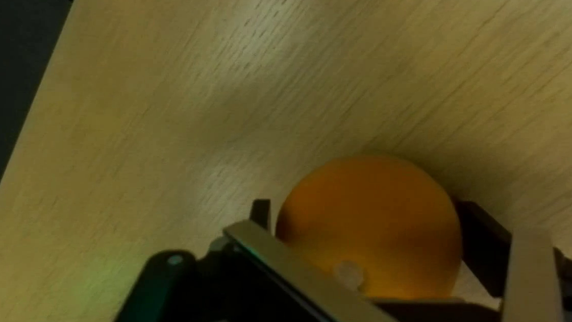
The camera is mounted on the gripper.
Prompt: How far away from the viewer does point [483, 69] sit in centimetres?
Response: About 15.3 cm.

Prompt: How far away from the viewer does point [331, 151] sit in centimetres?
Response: About 18.6 cm.

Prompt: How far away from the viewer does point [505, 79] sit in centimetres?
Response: About 15.0 cm.

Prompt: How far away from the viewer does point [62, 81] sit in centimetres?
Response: About 24.7 cm.

